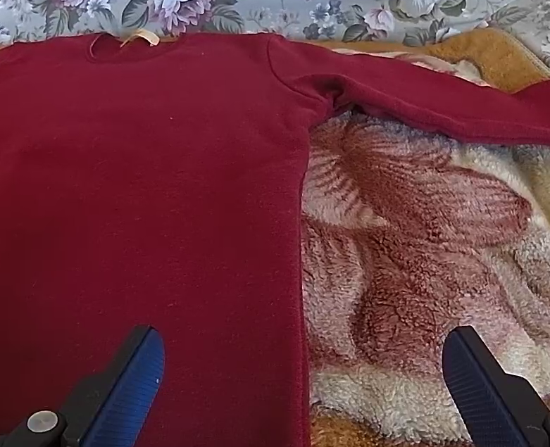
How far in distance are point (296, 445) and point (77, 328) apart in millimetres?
96

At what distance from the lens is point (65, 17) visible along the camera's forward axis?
1.532 feet

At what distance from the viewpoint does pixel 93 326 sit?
6.33 inches

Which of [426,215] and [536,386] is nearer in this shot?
[536,386]

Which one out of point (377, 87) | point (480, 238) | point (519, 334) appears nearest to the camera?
point (519, 334)

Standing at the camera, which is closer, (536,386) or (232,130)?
(536,386)

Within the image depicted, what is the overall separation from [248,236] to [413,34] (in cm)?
40.4

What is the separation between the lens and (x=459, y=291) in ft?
0.59

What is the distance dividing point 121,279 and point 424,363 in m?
0.13

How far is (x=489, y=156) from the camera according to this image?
0.854ft

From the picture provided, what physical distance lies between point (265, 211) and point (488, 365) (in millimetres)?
135

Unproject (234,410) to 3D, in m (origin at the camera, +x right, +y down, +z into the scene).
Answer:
(-0.014, 0.063, 0.137)

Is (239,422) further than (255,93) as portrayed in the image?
No

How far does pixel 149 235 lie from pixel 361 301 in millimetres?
100

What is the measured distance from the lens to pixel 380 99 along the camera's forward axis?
0.27 m

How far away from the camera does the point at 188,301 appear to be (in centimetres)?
17.1

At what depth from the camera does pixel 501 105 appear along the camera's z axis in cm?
30.2

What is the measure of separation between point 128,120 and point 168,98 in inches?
1.64

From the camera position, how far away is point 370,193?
9.05 inches

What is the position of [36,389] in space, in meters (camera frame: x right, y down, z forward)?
(-0.090, 0.062, 0.137)

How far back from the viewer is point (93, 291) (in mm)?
173

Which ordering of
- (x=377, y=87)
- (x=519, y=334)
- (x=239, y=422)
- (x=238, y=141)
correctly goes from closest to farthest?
1. (x=239, y=422)
2. (x=519, y=334)
3. (x=238, y=141)
4. (x=377, y=87)

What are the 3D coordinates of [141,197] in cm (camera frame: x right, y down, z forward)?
(-6.9, -1.3, 21.6)
